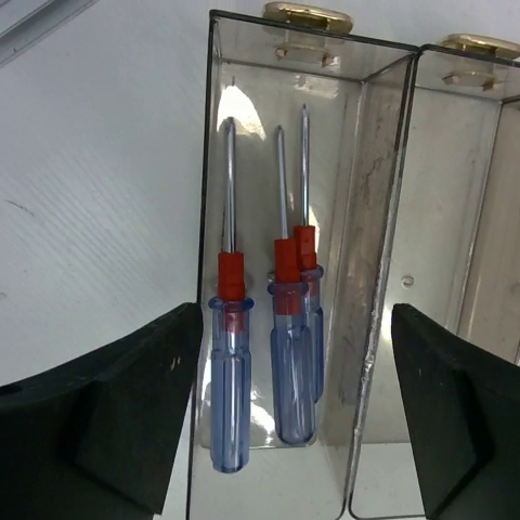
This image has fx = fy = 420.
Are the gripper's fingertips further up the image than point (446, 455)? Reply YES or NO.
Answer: YES
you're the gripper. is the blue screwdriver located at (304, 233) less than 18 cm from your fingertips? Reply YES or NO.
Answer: YES
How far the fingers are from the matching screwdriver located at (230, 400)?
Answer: about 10.1 cm
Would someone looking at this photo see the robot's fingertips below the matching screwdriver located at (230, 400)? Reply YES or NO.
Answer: NO
